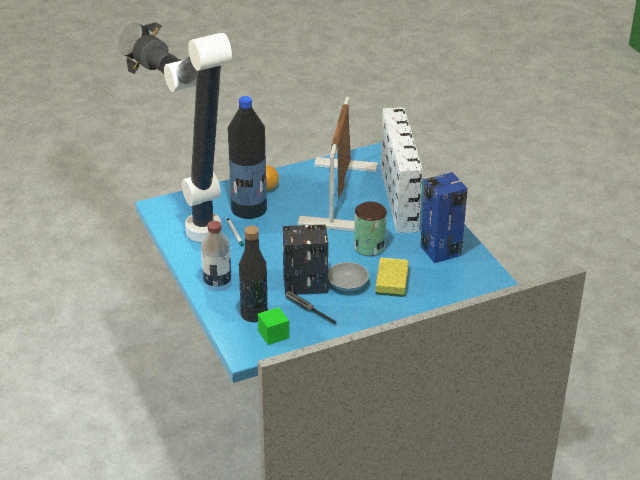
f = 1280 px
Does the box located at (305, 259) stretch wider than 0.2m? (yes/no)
No
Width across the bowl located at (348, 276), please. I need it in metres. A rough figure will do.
Around 0.1m across.
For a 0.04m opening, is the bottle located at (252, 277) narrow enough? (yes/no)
No
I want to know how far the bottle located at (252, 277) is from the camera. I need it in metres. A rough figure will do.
The bottle located at (252, 277) sits about 2.7m away.
